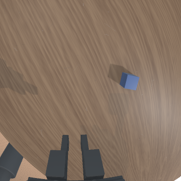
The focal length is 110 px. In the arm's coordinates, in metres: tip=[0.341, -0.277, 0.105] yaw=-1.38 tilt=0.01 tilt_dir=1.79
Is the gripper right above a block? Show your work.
Block: at (129, 80)
Spot straight below the gripper: (74, 111)
Offset right in the picture ≈ 0.093 m
Offset up in the picture ≈ 0.069 m
Picture right, in the arm's axes = (cos(yaw), sin(yaw)) = (cos(-1.38), sin(-1.38)) = (0.190, -0.982)
Picture up, in the arm's axes = (-sin(yaw), cos(yaw)) = (0.982, 0.190)
Move = offset right * picture right + offset up * picture up = 0.093 * (0.190, -0.982) + 0.069 * (0.982, 0.190) = (0.085, -0.078) m
Goal = tip + move = (0.341, -0.277) + (0.085, -0.078) = (0.426, -0.355) m
Length of the move = sqrt(0.085^2 + (-0.078)^2) = 0.115 m
Lined up (within 0.02 m)? 0.115 >= 0.02, so no
